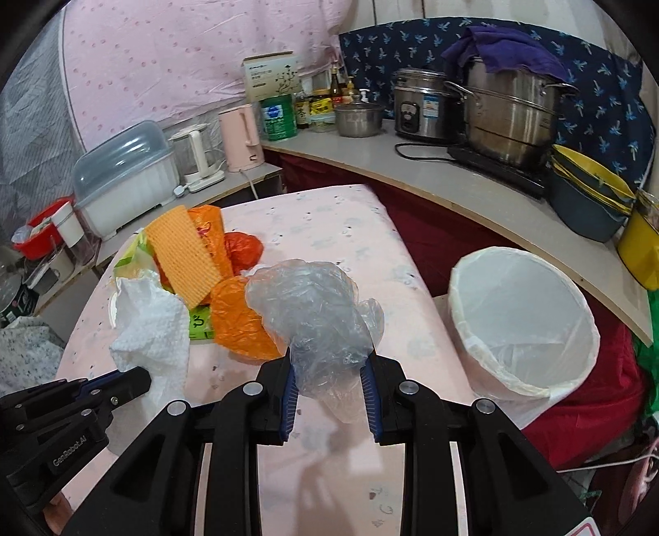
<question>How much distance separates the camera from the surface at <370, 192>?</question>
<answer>0.550 meters</answer>
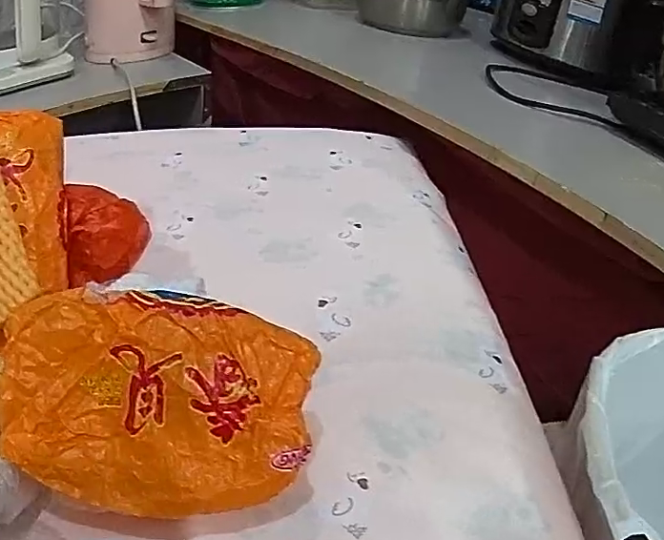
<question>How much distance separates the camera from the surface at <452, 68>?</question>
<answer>0.729 meters</answer>
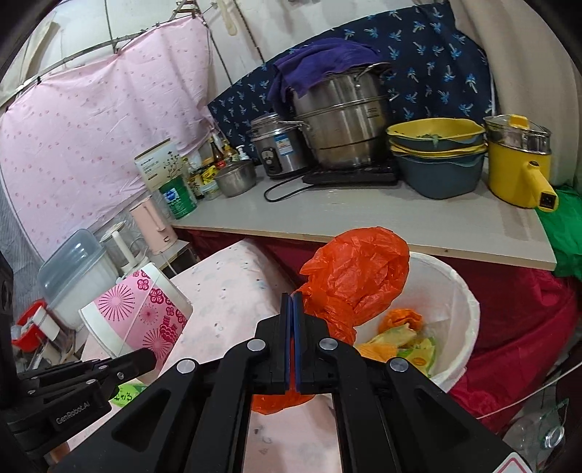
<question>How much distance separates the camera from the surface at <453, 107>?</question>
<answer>0.467 meters</answer>
